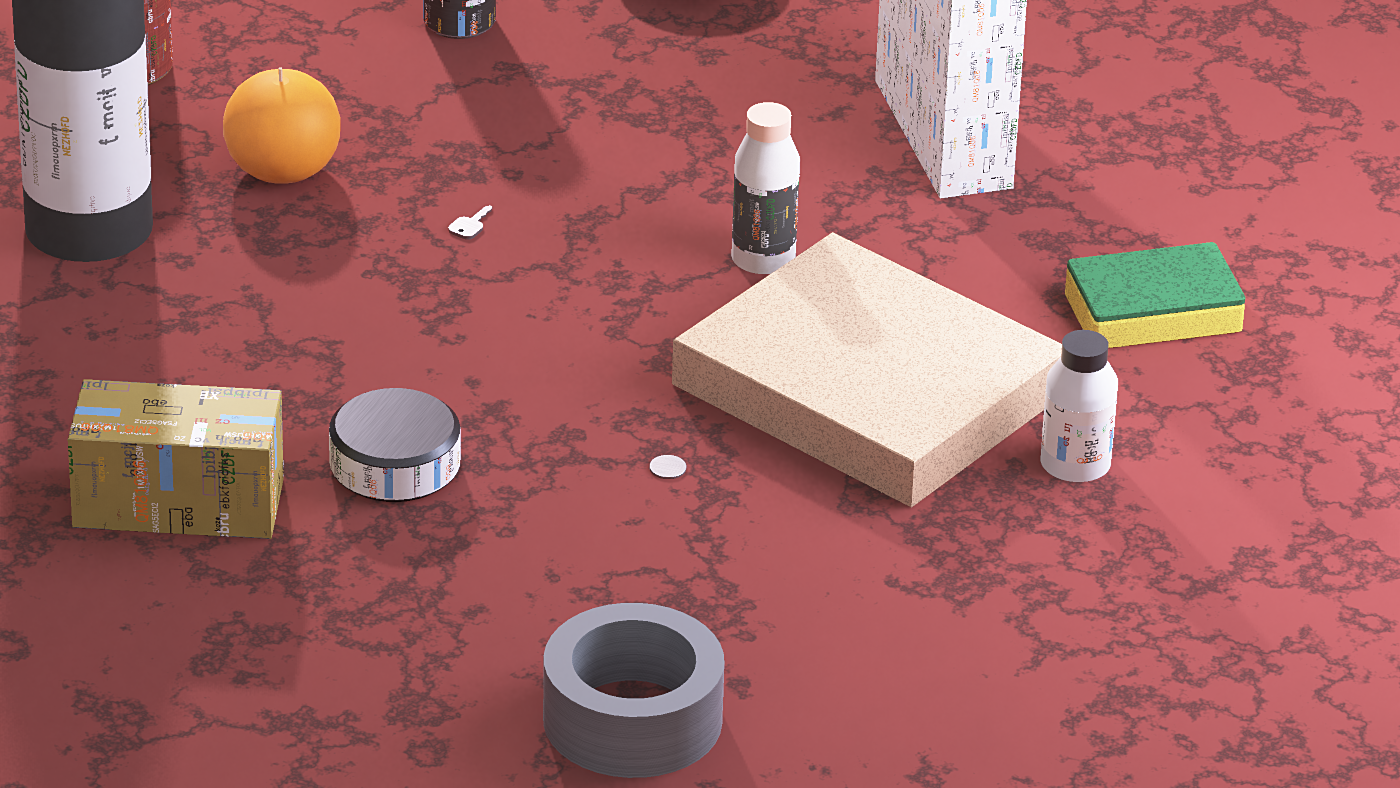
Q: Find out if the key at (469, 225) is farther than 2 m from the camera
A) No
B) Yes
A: B)
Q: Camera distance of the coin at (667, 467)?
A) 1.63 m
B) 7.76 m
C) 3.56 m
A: C)
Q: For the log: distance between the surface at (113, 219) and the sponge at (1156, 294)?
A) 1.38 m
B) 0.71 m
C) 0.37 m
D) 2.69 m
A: B)
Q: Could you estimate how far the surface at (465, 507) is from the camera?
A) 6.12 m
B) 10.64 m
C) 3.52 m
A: C)
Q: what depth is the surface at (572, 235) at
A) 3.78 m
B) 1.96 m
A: A)
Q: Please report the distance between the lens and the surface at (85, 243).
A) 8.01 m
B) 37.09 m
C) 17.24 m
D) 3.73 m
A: D)
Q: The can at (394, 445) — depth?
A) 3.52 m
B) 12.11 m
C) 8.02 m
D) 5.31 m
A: A)
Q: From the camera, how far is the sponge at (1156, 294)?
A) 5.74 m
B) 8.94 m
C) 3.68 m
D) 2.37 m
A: C)
